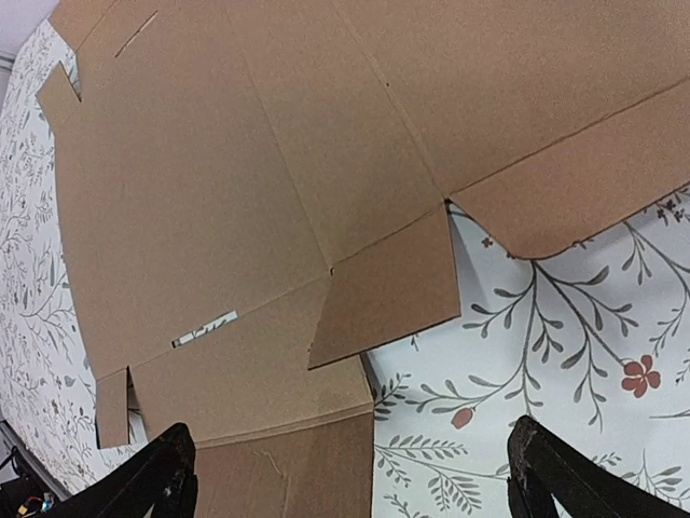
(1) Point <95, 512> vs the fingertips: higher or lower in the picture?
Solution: lower
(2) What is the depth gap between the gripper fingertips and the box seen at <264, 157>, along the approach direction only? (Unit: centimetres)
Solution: 12.3 cm
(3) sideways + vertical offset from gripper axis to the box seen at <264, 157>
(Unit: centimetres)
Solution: 4.3 cm left, 5.8 cm up
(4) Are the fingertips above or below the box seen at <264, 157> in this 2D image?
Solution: below
